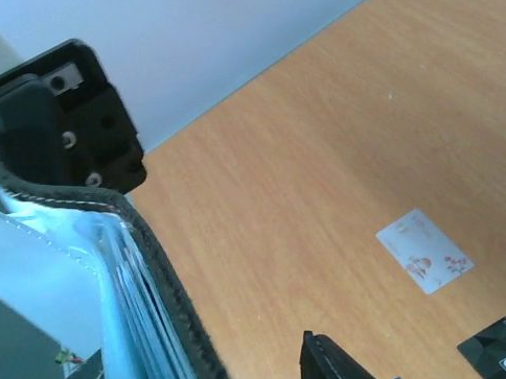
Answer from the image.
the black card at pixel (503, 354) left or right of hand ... right
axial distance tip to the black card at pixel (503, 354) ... 19 cm
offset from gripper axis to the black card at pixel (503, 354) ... right by 24 cm / down by 19 cm
